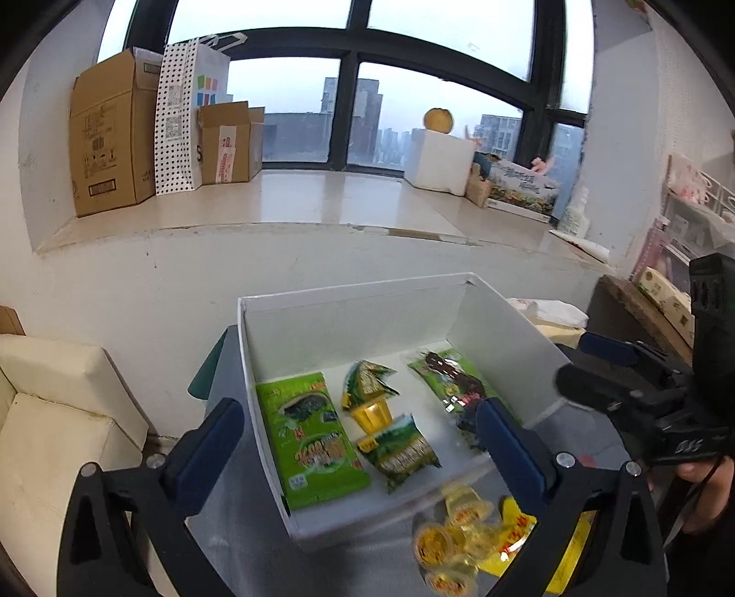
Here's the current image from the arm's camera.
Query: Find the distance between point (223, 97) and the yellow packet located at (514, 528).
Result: 109.7 cm.
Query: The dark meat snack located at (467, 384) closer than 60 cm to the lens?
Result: Yes.
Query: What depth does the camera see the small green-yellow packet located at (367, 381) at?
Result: 29.8 cm.
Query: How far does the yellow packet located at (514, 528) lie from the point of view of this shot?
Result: 18.3 cm.
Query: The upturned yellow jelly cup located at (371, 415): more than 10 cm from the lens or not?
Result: Yes.
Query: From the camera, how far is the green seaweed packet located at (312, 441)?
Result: 24.8 cm.
